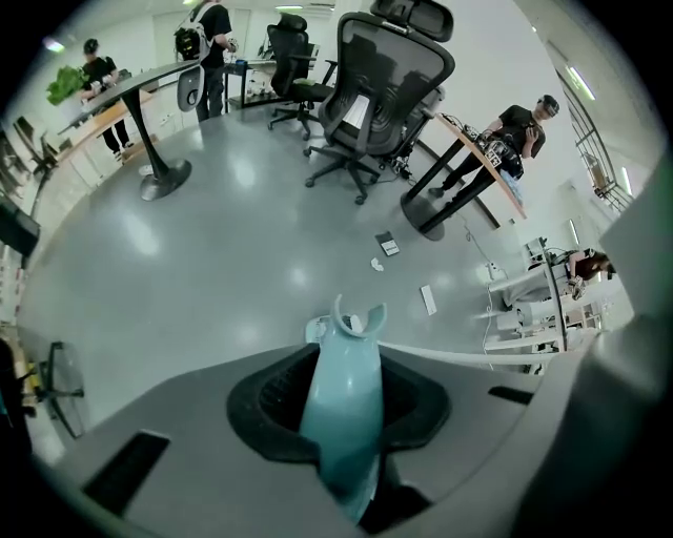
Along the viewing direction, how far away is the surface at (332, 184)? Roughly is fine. The surface at (332, 184) appears at a camera distance of 121 cm.
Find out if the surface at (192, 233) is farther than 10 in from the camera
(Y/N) Y
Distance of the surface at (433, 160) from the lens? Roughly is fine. Seen from the camera, the surface at (433, 160) lies at a depth of 243 cm.
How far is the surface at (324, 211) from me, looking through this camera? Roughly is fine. The surface at (324, 211) sits 107 cm from the camera.
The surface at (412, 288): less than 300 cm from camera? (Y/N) Y
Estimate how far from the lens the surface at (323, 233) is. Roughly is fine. The surface at (323, 233) appears at a camera distance of 100 cm.
